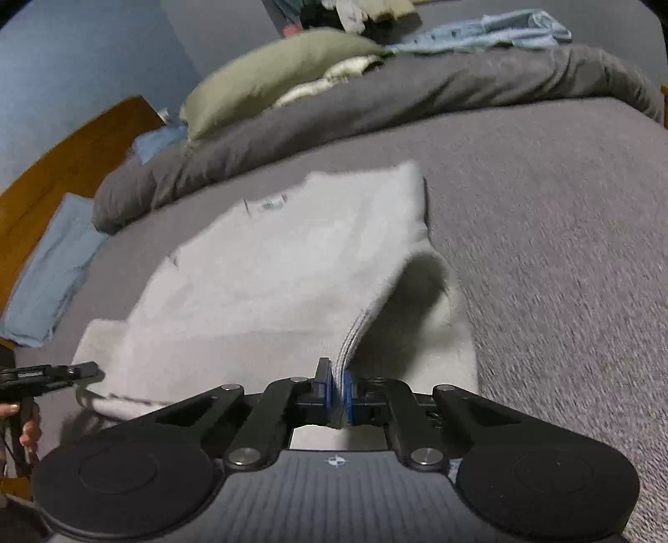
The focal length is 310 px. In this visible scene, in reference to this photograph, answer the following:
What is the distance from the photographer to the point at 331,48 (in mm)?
822

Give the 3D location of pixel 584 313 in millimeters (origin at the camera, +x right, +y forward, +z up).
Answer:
(189, 185, -15)

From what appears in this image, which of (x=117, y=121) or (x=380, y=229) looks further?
(x=117, y=121)

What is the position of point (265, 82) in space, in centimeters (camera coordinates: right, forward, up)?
(-23.4, 83.2, 68.0)

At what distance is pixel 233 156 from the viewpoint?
0.772 meters

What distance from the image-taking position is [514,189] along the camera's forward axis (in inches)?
12.52

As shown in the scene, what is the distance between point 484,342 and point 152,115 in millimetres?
2374

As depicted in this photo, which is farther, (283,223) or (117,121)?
(117,121)

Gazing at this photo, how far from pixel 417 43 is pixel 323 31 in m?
0.348

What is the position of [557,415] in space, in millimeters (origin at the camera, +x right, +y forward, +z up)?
(139, 151, -77)

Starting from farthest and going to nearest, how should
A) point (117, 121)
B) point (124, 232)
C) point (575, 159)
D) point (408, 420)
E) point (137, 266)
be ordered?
point (117, 121), point (124, 232), point (137, 266), point (575, 159), point (408, 420)

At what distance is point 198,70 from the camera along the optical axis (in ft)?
6.945

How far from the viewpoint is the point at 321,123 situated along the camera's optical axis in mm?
653

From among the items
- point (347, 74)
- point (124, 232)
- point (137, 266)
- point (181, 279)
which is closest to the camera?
point (181, 279)

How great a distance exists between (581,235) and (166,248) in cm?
78.6

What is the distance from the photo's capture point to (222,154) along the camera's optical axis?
78.7cm

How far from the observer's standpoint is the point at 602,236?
0.717ft

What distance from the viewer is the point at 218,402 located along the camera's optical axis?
0.269 ft

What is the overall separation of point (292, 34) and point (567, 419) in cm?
272.2

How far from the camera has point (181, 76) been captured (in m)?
1.967

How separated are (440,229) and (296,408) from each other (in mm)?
279

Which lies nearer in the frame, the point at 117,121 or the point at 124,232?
the point at 124,232

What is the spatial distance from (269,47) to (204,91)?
0.934 ft
